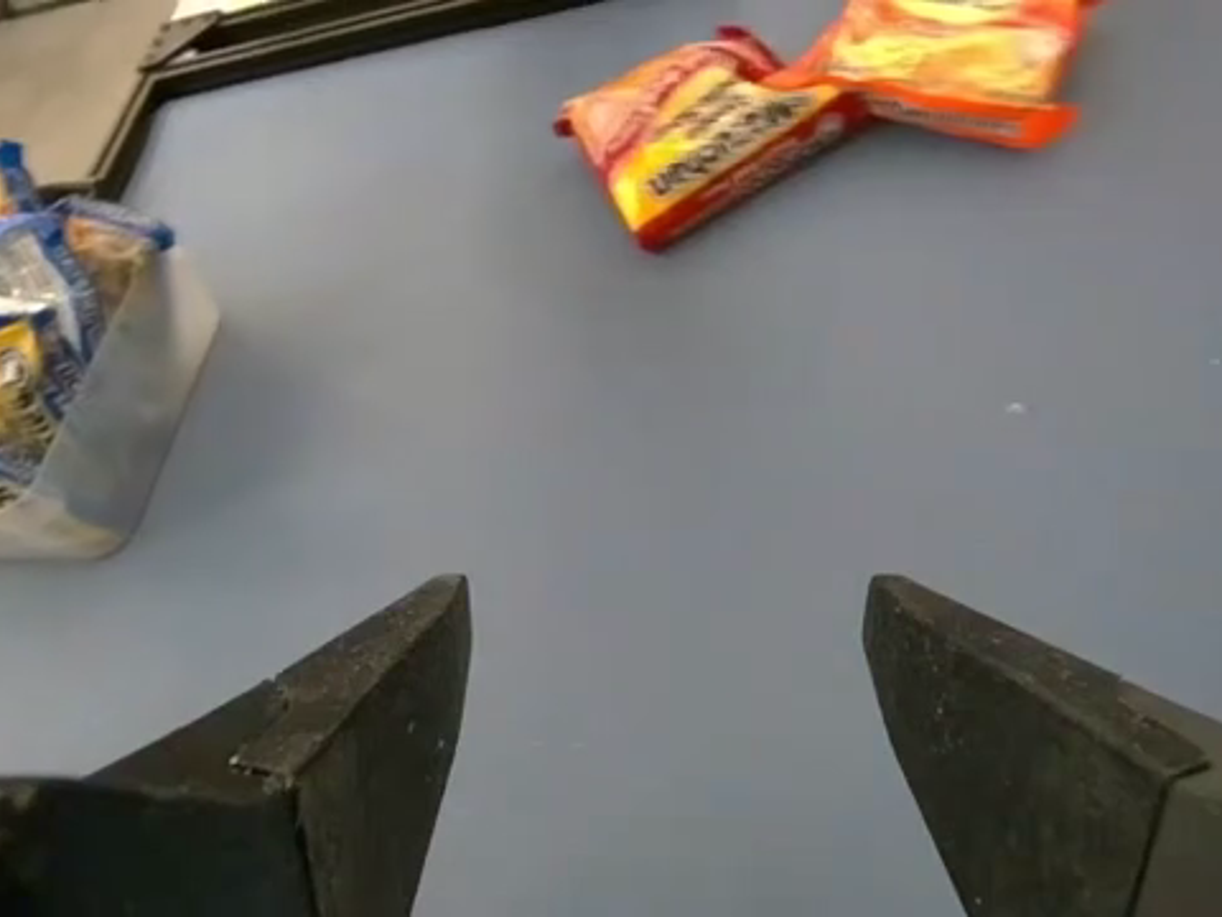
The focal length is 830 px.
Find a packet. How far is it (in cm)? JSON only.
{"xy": [686, 131], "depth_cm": 41.7}
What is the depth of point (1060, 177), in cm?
38.8
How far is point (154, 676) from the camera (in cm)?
37.6
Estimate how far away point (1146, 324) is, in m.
0.340
